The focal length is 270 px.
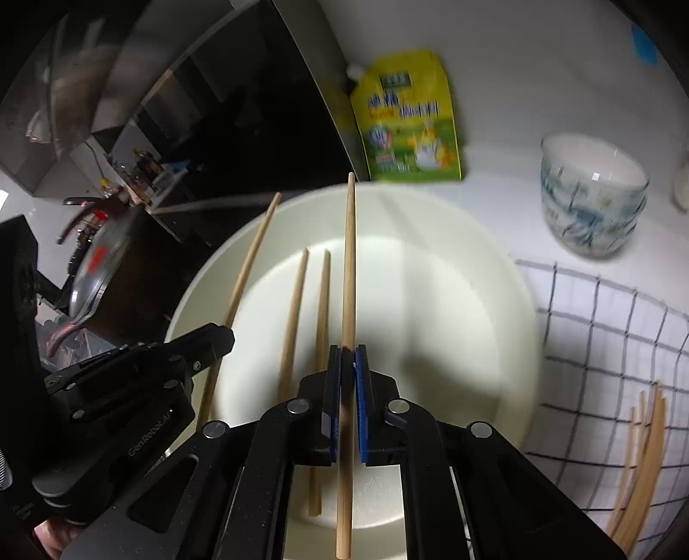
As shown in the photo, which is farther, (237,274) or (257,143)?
(257,143)

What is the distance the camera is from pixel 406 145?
0.955 ft

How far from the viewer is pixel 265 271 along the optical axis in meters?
0.284

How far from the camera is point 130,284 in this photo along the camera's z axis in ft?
0.735

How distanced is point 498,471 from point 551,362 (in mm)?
172

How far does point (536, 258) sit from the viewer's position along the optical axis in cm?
19.4

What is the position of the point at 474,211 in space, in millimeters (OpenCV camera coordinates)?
(149, -96, 273)

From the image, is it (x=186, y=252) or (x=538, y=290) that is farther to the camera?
(x=186, y=252)

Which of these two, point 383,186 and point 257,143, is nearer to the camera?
point 383,186

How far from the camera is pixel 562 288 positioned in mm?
176

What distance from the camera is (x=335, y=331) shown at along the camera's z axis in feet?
0.729

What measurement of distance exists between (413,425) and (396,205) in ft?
0.616

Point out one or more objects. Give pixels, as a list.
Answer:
- checked towel (603, 327)

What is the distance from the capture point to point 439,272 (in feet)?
0.711

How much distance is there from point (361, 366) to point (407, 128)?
0.297 m

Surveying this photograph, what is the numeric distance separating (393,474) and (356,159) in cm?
34.2

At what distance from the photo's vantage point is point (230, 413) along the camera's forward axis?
21.1 cm

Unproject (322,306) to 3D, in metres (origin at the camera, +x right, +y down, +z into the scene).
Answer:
(-0.021, 0.011, 0.236)
